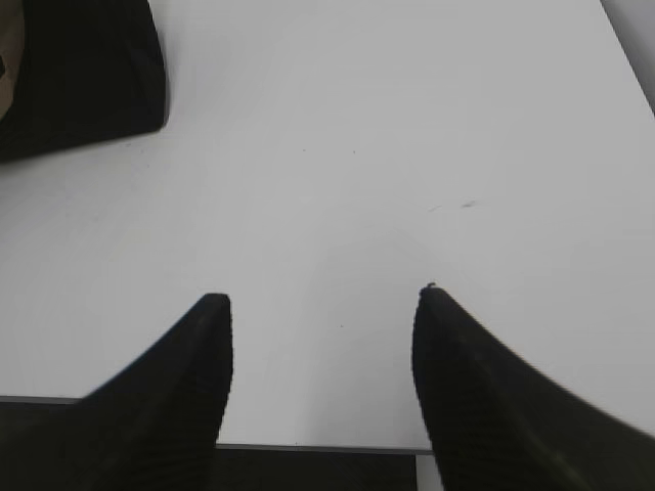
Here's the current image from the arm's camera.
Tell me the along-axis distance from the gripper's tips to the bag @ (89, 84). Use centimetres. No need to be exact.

31 cm ahead.

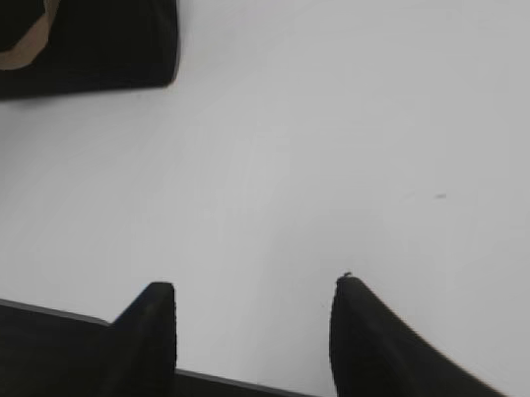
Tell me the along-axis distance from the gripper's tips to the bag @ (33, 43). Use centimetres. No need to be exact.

34 cm ahead.

